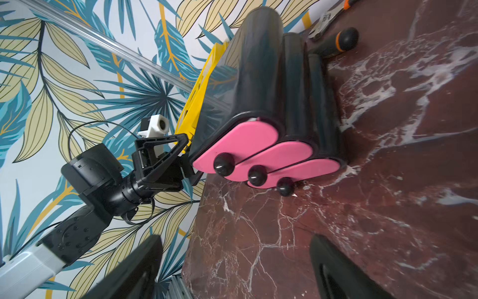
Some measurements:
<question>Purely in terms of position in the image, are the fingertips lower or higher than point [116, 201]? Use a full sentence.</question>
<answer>The fingertips are lower in the image.</answer>
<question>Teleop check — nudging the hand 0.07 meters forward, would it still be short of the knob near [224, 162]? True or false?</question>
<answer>true</answer>
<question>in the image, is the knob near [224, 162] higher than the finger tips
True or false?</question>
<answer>True.</answer>
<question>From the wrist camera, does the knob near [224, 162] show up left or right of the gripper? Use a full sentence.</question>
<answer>In the photo, the knob near [224, 162] is found to the left of the gripper.</answer>
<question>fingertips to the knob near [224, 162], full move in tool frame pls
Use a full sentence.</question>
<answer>In the end effector's own frame, reaching the knob near [224, 162] takes a move of 0.014 meters to the left, 0.025 meters down and 0.123 meters forward.</answer>
